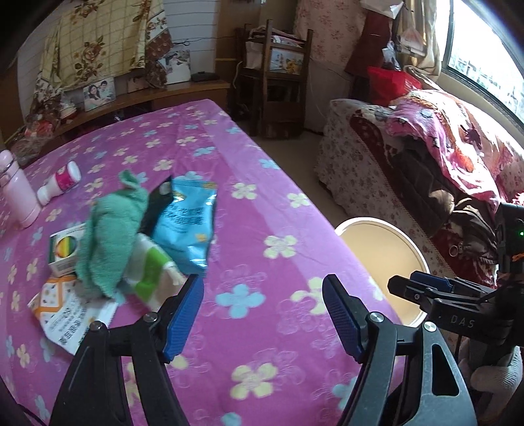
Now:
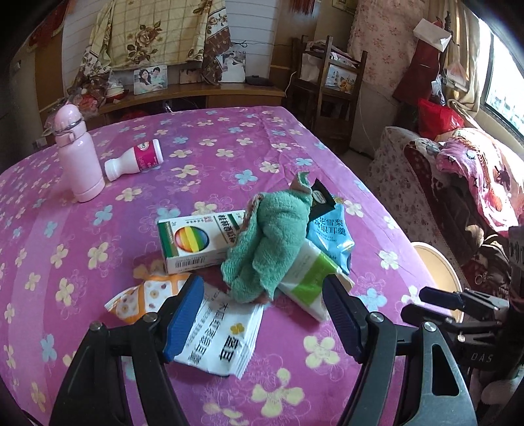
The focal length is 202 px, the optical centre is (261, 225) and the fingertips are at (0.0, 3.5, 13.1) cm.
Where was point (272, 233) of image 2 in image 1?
[96, 235]
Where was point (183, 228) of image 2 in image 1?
[63, 238]
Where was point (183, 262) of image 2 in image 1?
[61, 266]
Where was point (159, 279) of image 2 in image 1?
[52, 281]
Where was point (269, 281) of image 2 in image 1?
[99, 278]
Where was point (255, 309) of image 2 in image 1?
[106, 304]
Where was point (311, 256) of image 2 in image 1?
[143, 252]
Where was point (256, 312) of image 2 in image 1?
[106, 307]
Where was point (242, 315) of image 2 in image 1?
[97, 309]
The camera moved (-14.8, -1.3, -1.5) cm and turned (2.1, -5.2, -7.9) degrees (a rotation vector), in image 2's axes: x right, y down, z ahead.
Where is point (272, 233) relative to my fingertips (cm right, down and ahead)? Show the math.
Same point in image 1: (96, 235)
Lens distortion: too large to triangulate
Depth ≈ 16.7 cm
Right of the camera = (x - centre x) × depth / focal length = (272 - 261) × 16.7 / 202 = 0.9 cm
Down from the camera = (y - centre y) × depth / focal length = (233 - 225) × 16.7 / 202 = 0.7 cm
Offset = (right, down, depth) - fingertips = (0.9, 0.7, 16.7) - (0.0, 3.5, 13.1) = (0.9, -2.8, 3.6) cm
Between the fingers? no
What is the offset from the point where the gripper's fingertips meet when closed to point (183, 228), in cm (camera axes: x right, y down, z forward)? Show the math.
Same point in image 1: (63, 238)
Lens distortion: too large to triangulate
Depth ≈ 19.1 cm
Right of the camera ≈ -7.8 cm
Down from the camera ≈ 0.3 cm
Offset = (right, down, depth) - fingertips = (-7.8, 0.3, 19.1) - (0.0, 3.5, 13.1) = (-7.8, -3.2, 6.0) cm
Between the fingers? no
